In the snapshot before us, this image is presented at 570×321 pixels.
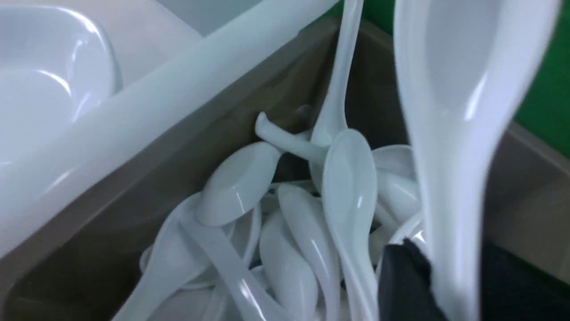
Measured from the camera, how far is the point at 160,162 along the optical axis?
8.86 inches

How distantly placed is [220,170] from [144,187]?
5.2cm

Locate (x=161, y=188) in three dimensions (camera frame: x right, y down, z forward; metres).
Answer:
(-0.078, 0.012, 0.240)

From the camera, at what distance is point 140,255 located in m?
0.258

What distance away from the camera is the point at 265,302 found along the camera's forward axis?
21.9cm

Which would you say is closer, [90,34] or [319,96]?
[90,34]

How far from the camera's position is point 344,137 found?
26.6 cm

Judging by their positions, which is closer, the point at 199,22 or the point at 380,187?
the point at 380,187

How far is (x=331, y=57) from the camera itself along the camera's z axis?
1.063 feet

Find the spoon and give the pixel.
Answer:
(450,111)

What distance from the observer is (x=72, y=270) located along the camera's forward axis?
0.695ft

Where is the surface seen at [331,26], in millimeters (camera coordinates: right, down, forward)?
(28, -103, 296)

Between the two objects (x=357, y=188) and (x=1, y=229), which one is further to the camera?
(x=357, y=188)

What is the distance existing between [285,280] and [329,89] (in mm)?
154

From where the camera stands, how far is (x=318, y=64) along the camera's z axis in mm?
315

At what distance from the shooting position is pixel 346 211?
24.4cm

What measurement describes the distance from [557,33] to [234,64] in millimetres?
193

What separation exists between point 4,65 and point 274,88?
16.1 cm
